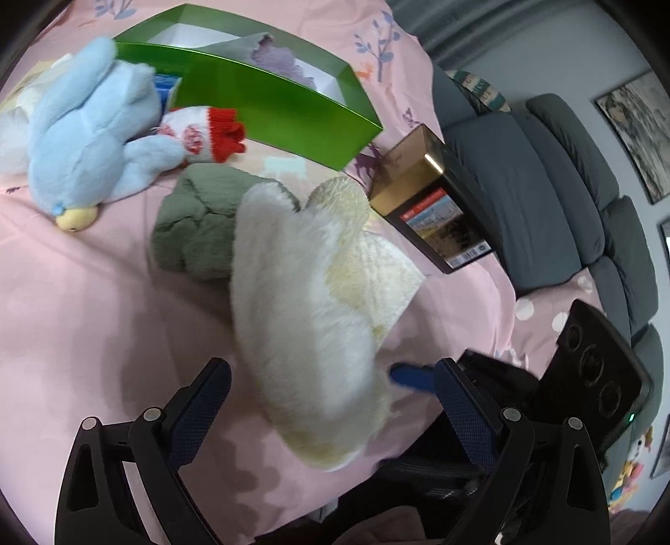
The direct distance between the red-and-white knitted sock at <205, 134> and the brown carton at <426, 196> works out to 20.6 centimeters.
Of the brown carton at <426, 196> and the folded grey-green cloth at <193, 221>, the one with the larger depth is the brown carton.
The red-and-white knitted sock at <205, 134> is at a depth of 12.1 centimeters.
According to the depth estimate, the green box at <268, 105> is 17.0 centimeters from the camera.
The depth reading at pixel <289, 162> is 22.3 centimeters.
